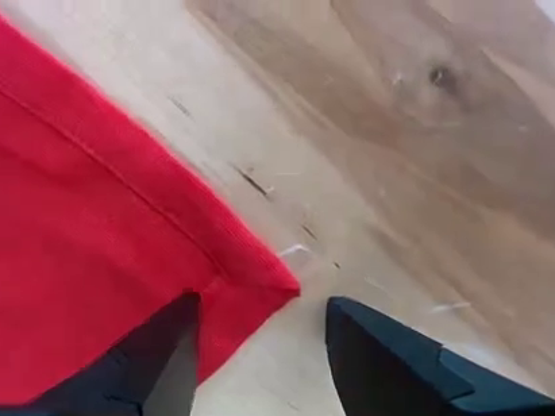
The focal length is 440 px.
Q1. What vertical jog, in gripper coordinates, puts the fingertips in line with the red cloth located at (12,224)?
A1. 2.0 cm up

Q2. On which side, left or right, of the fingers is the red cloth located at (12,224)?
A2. left

